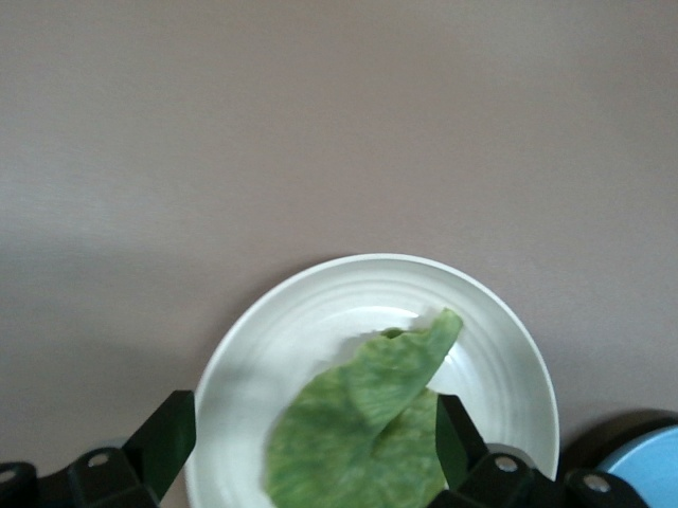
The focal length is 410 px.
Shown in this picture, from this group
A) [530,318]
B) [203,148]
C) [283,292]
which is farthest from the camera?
[530,318]

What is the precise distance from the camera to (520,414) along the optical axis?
236mm

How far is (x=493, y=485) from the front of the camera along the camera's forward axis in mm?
96

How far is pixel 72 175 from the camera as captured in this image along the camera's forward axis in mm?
222

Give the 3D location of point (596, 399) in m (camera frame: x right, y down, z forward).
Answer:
(0.160, 0.089, 0.256)

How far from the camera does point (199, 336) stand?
0.746ft

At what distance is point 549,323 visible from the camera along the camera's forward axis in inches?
10.06

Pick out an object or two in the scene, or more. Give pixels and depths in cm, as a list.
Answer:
- plate (277, 339): 22.5 cm

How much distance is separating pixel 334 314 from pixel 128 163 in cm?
14.2

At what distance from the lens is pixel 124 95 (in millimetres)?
229

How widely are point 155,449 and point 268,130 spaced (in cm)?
17.7

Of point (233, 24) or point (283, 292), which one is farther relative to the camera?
point (233, 24)

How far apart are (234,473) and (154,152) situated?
0.18 meters

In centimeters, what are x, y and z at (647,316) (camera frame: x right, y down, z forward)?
(19.9, 3.8, 26.5)

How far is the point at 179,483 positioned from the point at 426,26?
12.02 inches

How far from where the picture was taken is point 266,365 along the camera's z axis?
225 mm

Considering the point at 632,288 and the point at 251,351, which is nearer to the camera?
the point at 251,351

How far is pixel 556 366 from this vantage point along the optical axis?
254 mm
